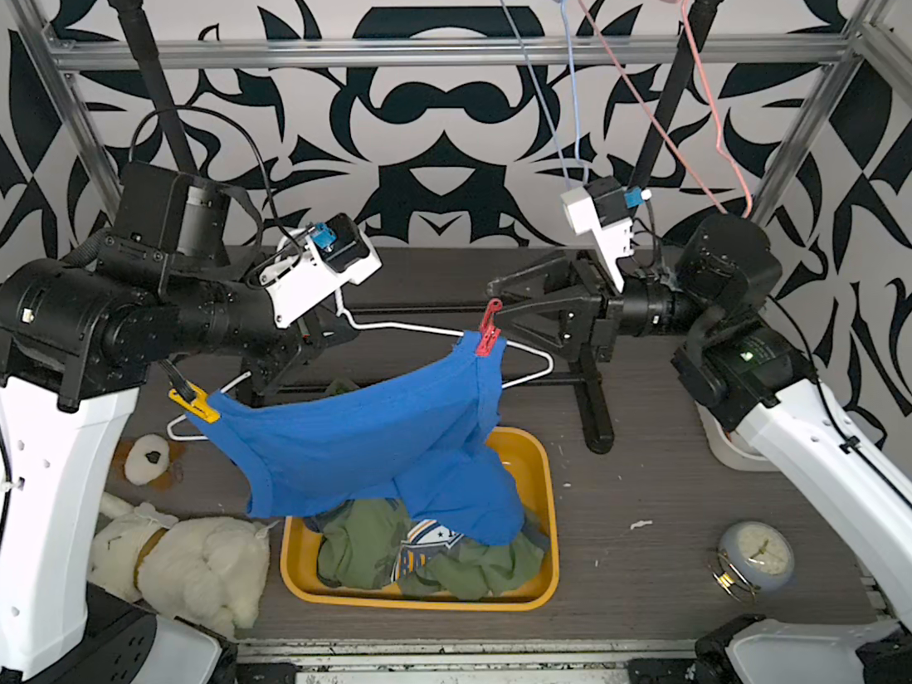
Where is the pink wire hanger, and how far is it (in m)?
(685, 160), 1.153 m
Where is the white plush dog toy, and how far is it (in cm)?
(211, 573), 74.1 cm
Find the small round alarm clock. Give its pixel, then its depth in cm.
(762, 552), 82.7 cm
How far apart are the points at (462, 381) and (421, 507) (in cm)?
24.3
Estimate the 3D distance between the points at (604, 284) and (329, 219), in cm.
24.1
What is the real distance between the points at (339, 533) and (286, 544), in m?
0.068
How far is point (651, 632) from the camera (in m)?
0.816
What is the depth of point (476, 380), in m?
0.607
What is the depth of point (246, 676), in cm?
76.5
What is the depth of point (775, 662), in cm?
59.4
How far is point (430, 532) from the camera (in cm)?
78.3
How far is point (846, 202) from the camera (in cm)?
97.8
